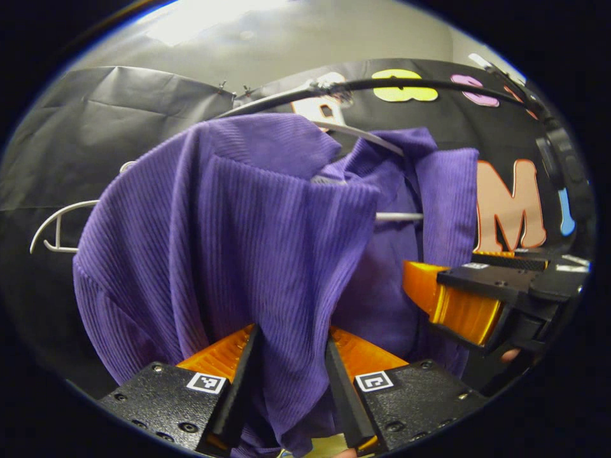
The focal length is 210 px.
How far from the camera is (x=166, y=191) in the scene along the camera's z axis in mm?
101

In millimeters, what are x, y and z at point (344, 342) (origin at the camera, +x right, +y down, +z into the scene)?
(25, 78, 105)

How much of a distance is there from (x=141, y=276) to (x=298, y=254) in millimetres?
104

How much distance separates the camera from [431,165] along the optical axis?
0.493ft

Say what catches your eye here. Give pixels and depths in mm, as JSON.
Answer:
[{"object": "purple cardigan", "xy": [265, 254], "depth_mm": 120}]

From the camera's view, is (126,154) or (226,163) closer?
(226,163)

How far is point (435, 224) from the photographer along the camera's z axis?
143 millimetres

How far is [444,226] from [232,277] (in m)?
0.16

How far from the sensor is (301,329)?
118 mm

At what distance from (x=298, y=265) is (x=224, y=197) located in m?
0.06

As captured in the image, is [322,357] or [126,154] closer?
[322,357]

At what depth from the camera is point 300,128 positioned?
140 mm

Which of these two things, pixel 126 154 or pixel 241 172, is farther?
pixel 126 154

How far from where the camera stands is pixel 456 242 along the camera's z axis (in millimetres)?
118

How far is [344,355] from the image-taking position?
0.291 feet

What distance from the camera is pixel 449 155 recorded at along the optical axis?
0.13 meters

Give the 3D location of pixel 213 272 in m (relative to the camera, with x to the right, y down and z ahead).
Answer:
(-0.054, 0.029, 0.109)

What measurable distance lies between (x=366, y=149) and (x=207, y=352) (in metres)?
0.24
